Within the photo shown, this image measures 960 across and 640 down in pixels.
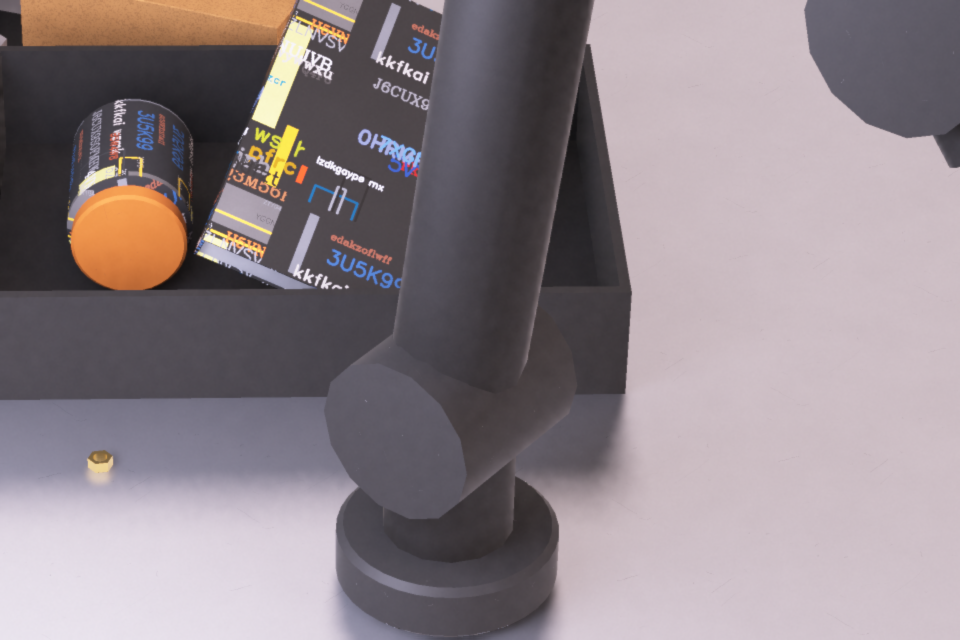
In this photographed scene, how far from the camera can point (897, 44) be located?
157.1 cm

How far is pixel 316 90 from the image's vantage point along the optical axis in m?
2.170

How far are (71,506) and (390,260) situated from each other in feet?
0.875

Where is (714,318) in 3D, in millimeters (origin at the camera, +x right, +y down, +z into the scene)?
(149, -1, 2193)

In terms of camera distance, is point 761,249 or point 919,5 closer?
point 919,5

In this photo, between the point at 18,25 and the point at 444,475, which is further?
the point at 18,25

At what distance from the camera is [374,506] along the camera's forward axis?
1.964 m

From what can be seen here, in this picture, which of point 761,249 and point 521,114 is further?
point 761,249

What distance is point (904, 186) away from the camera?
2.331m

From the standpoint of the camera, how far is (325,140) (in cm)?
215.9

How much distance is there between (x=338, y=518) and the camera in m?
1.958

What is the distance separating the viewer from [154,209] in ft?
7.059

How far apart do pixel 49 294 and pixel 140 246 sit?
0.119 meters

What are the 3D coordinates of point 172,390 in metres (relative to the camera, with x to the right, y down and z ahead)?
(-0.187, 0.043, 2.101)

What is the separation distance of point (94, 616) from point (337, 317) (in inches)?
10.13

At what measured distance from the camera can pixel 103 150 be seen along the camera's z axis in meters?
2.190

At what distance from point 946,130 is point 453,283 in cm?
33.3
